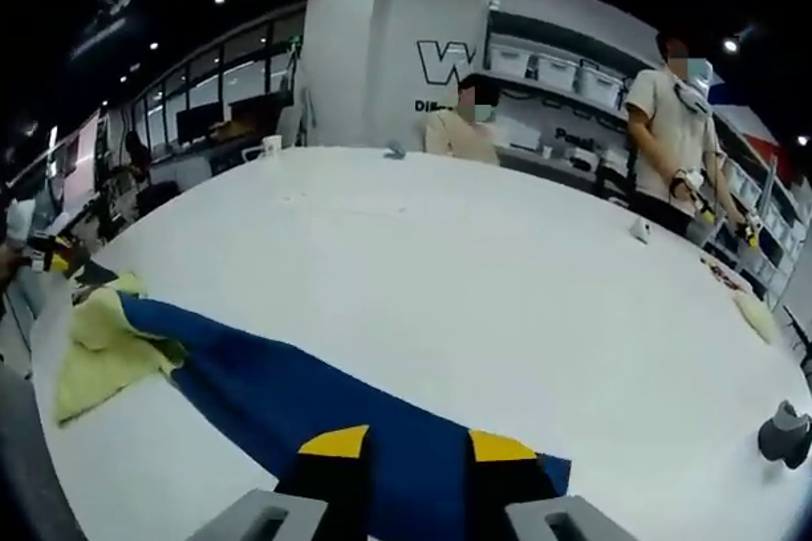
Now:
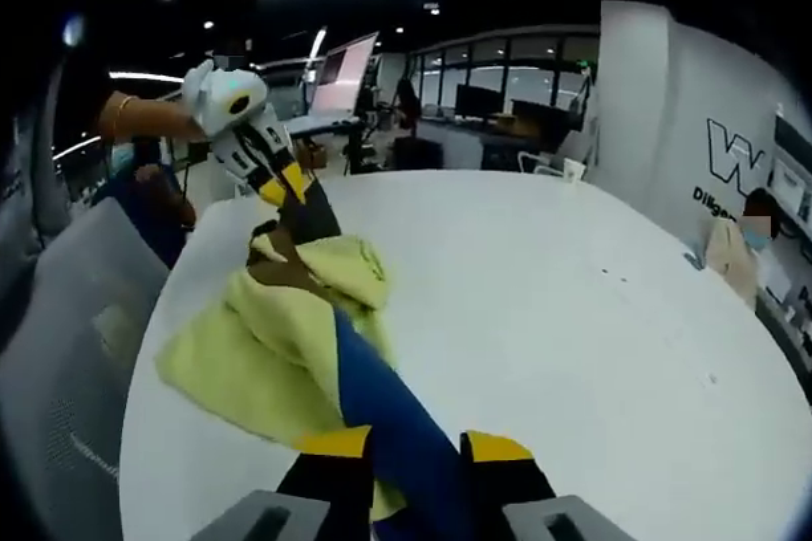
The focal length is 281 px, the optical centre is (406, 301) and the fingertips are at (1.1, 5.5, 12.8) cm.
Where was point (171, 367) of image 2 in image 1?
[63, 406]
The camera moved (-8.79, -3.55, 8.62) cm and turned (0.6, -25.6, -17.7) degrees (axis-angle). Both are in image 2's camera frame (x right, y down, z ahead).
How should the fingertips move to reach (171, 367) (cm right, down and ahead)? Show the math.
Same point in image 1: (63, 406)
Lens distortion: too large to triangulate
Estimated depth ≈ 17.7 cm
Right of the camera ≈ -20.7 cm
Down from the camera ≈ 5.8 cm
Offset = (right, down, depth) - fingertips = (-20.7, 5.8, 17.7) - (1.1, 5.5, 12.8) = (-21.8, 0.3, 4.9) cm
Between the fingers? no
